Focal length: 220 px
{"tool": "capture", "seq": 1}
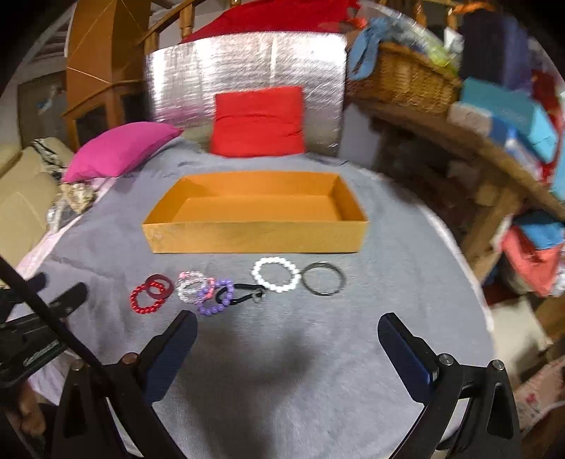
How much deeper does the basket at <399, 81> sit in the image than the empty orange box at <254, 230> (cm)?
14.4 cm
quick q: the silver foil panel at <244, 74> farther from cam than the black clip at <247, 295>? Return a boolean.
True
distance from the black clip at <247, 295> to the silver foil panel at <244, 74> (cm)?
100.3 cm
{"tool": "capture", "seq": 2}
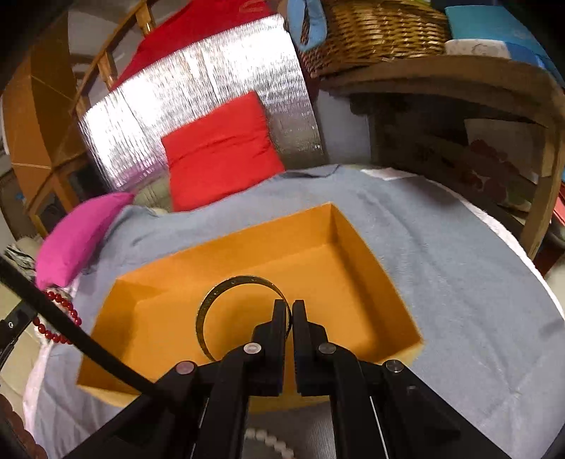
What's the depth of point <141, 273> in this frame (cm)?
28.0 cm
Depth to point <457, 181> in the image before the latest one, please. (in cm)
58.8 cm
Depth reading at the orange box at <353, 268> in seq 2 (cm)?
24.0 cm
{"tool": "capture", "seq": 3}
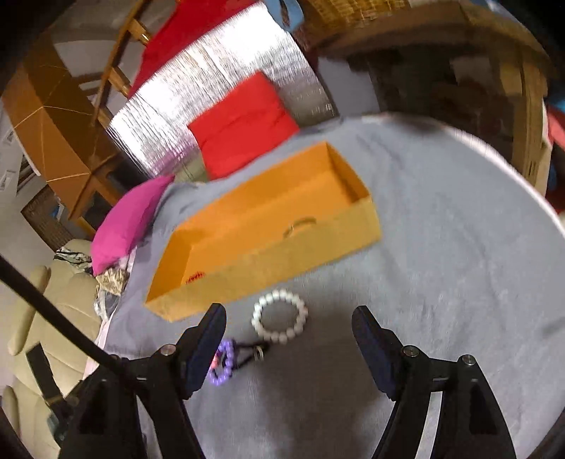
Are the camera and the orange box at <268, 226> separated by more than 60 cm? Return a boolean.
False
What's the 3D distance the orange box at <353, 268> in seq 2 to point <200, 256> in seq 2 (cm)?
19.8 cm
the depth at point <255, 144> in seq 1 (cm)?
79.1 cm
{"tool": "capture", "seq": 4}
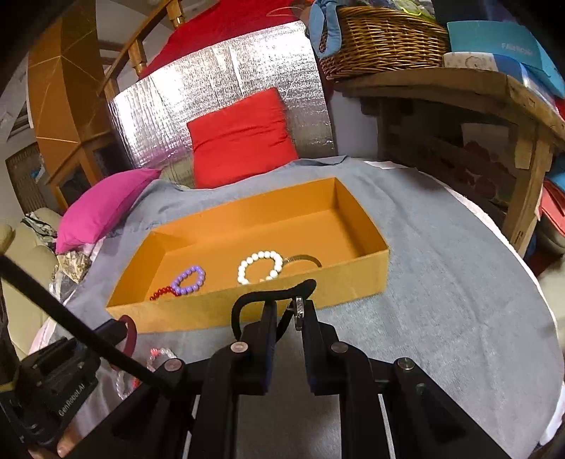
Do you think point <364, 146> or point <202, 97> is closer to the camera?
Point <202, 97>
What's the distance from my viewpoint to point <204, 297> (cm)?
20.3 cm
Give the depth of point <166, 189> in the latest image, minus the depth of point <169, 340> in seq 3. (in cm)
31.1 cm
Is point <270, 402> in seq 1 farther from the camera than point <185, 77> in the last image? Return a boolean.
False
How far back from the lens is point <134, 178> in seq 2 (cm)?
76.3 cm
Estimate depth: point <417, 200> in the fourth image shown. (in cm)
33.6 cm
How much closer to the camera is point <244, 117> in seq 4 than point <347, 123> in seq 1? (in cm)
20.9 cm
